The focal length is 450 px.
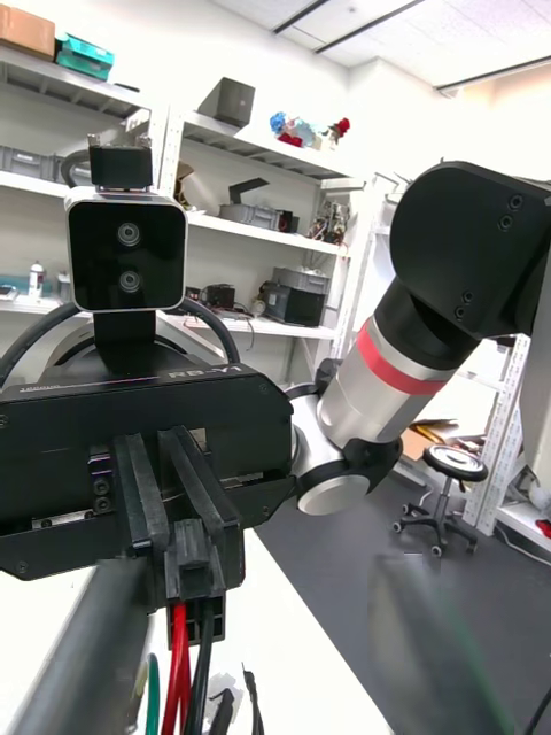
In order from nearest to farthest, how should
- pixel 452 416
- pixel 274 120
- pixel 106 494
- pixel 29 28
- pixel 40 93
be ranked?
1. pixel 106 494
2. pixel 29 28
3. pixel 40 93
4. pixel 274 120
5. pixel 452 416

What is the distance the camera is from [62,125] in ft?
8.041

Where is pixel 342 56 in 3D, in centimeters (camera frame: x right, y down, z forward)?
(52.3, -227.8, 328.4)

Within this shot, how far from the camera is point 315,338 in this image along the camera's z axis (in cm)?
344.3

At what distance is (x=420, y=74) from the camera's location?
3377 mm

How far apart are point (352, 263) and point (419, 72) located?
5.119 feet

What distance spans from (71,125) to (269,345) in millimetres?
1865

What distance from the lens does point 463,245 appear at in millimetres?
297

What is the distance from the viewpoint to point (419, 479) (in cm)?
347.4

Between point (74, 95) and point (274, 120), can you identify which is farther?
point (274, 120)

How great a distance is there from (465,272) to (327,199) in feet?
11.031

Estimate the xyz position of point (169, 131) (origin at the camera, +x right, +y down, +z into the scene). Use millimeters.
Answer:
(-545, -1252, 2388)

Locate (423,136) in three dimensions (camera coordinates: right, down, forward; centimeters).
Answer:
(121.4, -184.4, 358.4)

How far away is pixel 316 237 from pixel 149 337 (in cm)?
317.4

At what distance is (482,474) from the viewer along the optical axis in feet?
8.158

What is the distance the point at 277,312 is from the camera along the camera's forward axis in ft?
10.509

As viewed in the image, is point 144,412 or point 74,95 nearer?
point 144,412

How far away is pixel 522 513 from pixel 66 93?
359.6 cm

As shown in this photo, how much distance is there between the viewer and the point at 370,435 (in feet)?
1.343

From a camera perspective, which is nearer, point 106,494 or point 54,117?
point 106,494

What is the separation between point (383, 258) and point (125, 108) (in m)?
2.003

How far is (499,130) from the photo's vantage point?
3448mm

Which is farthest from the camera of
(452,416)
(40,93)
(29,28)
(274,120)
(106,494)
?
(452,416)
